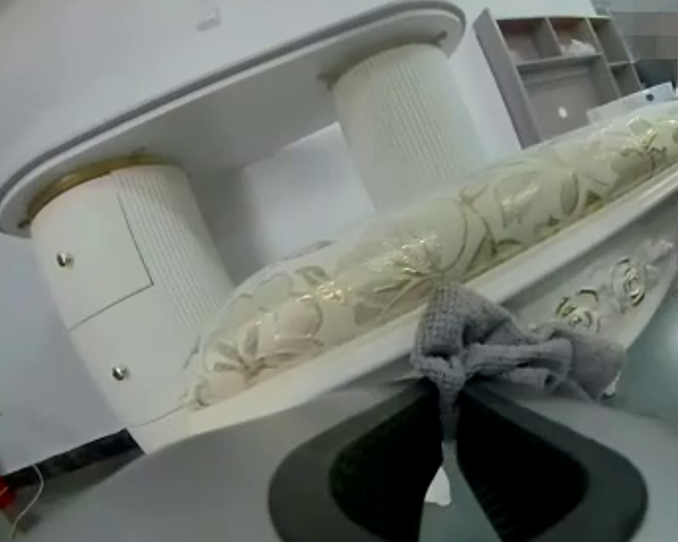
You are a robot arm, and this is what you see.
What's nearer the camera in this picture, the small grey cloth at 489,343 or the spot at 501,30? the small grey cloth at 489,343
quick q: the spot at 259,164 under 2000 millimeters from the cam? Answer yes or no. yes
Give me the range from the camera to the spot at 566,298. Depth: 10 centimeters.
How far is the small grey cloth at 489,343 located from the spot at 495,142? ~116 centimeters
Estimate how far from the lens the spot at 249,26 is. 89 centimeters, roughly.
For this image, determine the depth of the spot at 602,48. 82 centimeters from the camera.
